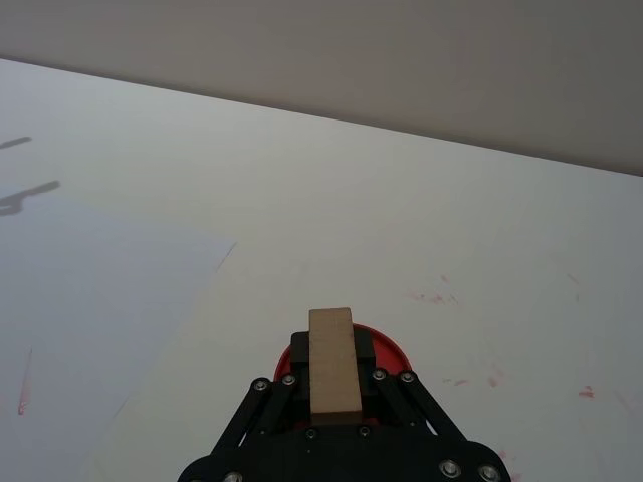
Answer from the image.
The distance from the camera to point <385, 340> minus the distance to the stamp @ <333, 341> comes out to 1.4 in.
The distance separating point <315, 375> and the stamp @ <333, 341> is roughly 0.6 in.
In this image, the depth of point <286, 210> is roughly 11.2 in.
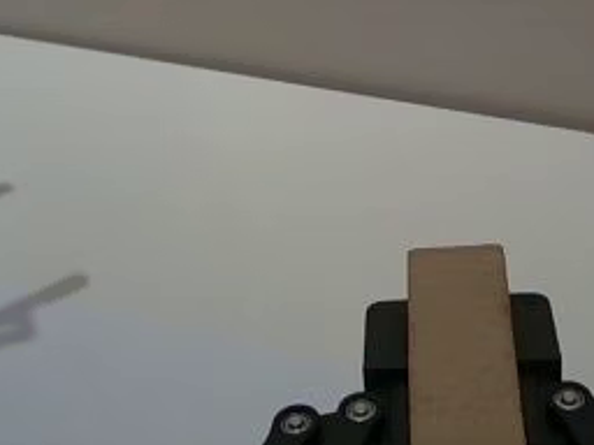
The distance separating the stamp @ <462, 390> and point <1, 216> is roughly 13.7 in.
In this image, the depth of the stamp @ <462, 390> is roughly 5.8 in.
